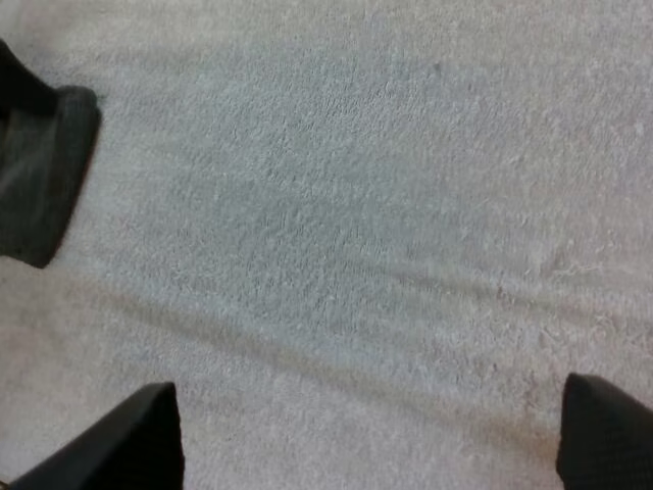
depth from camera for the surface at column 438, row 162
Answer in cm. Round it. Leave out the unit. 39
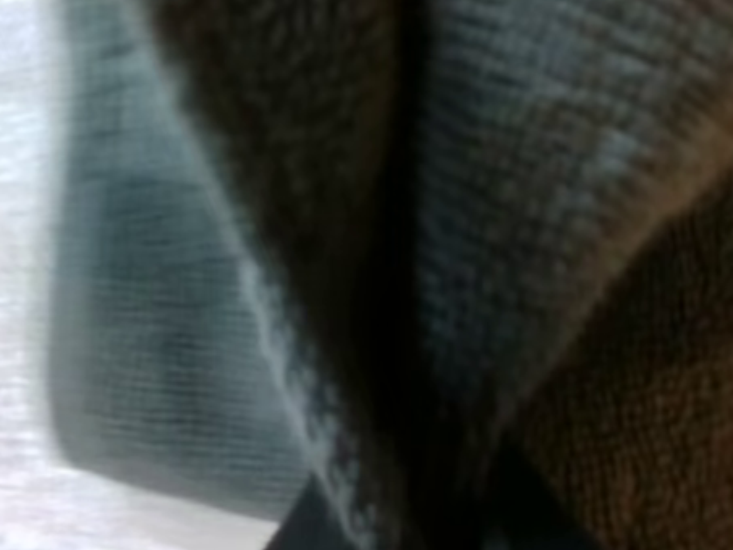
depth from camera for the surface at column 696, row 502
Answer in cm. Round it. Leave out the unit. 14
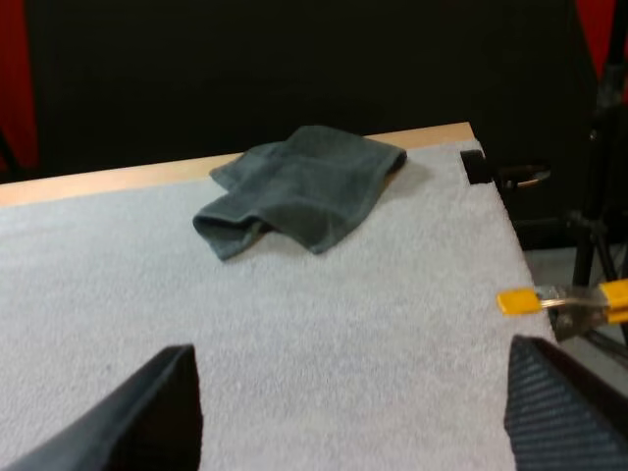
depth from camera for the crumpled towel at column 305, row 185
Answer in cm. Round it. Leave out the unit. 70
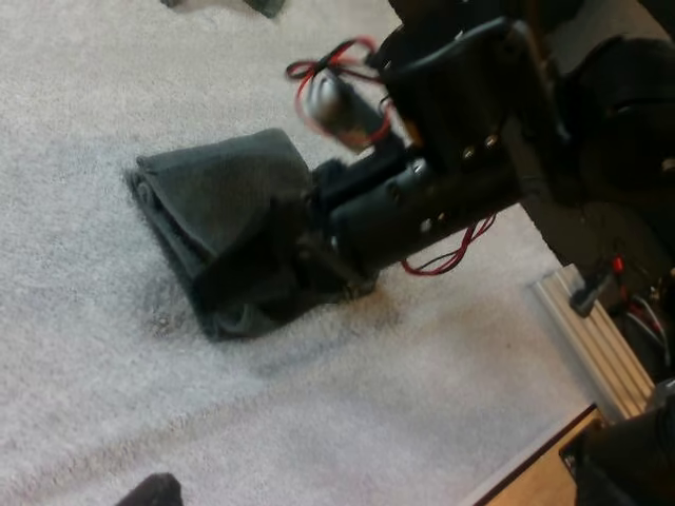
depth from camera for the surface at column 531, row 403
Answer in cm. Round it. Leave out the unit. 52
